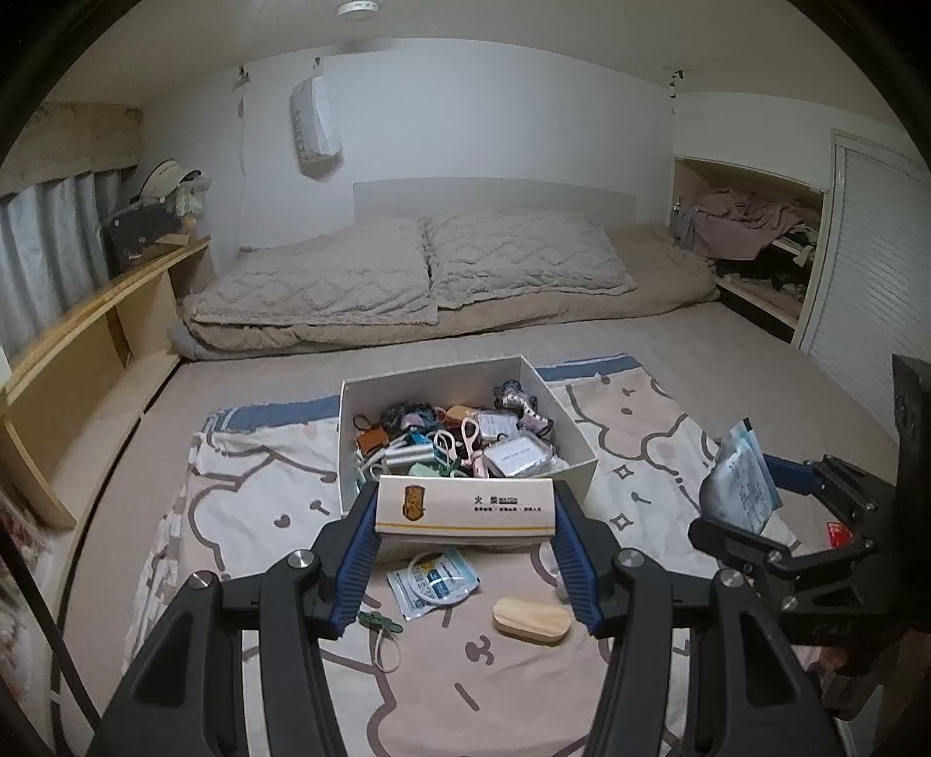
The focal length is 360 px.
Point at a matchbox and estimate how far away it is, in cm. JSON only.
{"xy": [466, 507], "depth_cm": 10.5}
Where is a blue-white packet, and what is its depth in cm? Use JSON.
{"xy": [434, 583], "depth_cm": 38.2}
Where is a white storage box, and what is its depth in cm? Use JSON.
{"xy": [582, 460], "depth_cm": 44.2}
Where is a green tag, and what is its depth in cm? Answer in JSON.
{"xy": [382, 622], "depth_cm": 33.7}
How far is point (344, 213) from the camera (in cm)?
109.4
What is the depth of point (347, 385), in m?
0.559
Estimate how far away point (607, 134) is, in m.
1.084
